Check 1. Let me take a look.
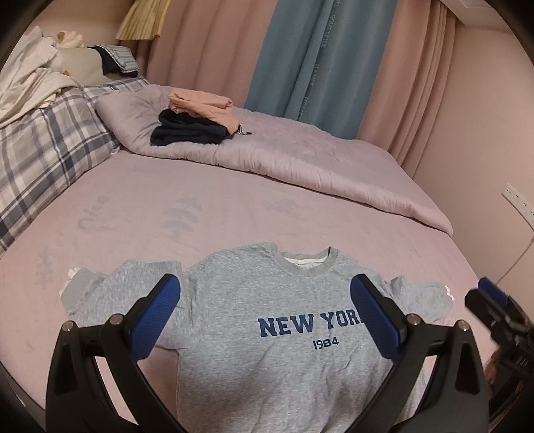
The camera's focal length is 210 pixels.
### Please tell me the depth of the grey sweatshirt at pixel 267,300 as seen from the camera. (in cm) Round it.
31 cm.

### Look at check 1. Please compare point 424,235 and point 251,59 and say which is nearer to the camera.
Point 424,235.

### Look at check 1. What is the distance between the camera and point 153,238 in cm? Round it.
35 cm.

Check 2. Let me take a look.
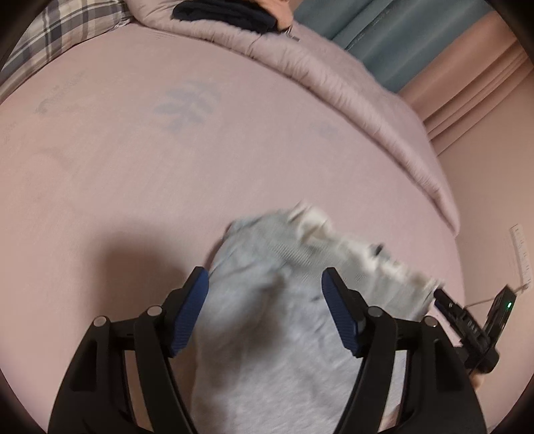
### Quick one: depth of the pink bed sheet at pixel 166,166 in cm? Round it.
20 cm.

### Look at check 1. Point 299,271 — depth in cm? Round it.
37 cm.

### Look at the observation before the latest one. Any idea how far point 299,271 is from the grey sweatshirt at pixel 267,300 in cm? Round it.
9 cm.

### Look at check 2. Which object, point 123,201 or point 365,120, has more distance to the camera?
Point 365,120.

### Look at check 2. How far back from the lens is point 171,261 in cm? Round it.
16 cm.

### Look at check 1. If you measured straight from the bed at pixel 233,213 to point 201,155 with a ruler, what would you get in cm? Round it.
27 cm.

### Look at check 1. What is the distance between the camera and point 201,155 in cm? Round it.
61 cm.

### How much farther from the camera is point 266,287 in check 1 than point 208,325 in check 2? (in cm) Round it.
20 cm.

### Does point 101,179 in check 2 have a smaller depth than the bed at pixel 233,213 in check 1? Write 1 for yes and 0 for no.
1

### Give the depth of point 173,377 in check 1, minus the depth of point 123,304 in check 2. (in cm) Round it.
5 cm.

